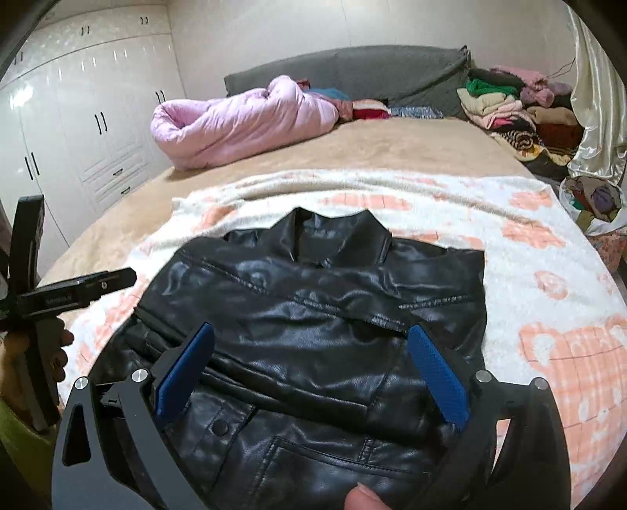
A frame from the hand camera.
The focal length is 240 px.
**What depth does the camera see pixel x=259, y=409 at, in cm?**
I'd say 18.1cm.

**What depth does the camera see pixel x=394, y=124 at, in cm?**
I'd say 113.8cm.

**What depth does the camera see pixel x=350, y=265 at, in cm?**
I'd say 29.0cm.

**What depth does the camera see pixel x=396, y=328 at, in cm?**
I'd say 18.3cm.

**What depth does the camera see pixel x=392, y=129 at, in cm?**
I'd say 102.3cm.

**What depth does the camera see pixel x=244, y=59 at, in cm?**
I'd say 169.3cm.

